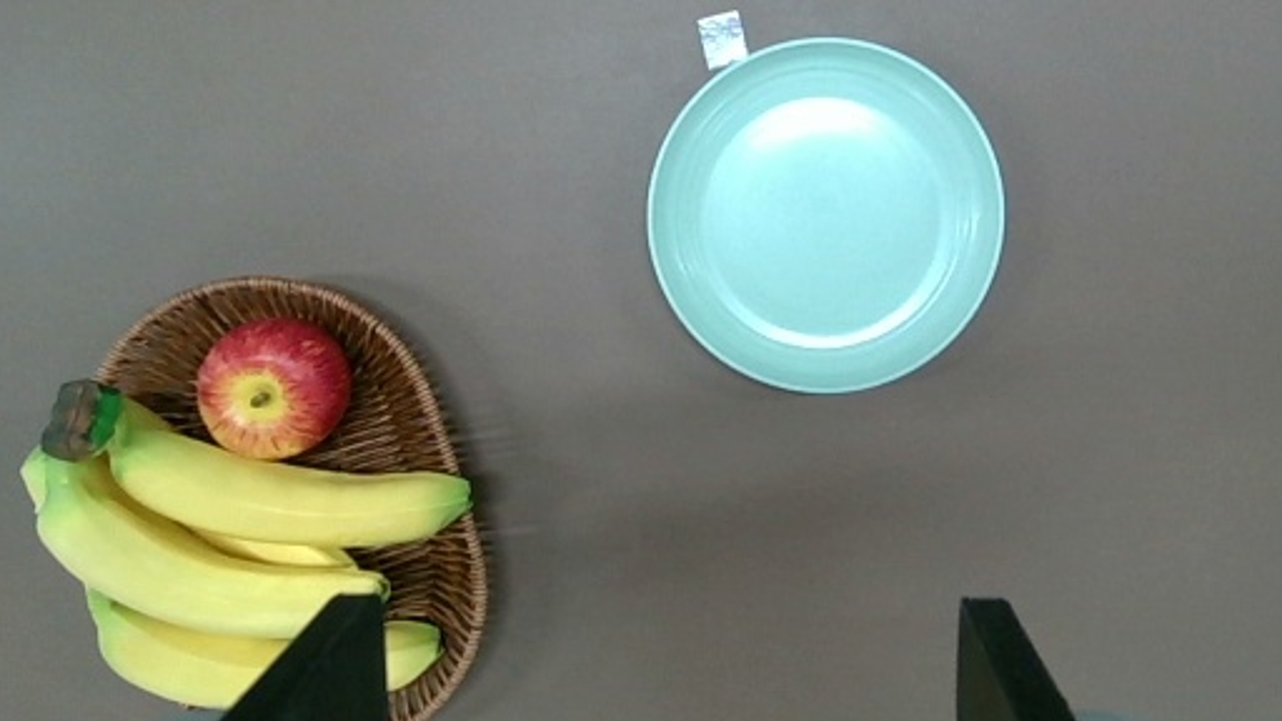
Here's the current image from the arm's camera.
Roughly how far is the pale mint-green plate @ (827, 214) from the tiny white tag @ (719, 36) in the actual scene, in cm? 11.8 centimetres
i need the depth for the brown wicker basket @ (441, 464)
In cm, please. 53.7 centimetres
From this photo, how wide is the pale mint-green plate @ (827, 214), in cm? 20.0 centimetres
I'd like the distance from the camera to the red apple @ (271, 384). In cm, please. 49.5 centimetres
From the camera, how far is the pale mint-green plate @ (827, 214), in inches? 21.8 inches
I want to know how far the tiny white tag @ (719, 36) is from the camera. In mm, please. 553 millimetres
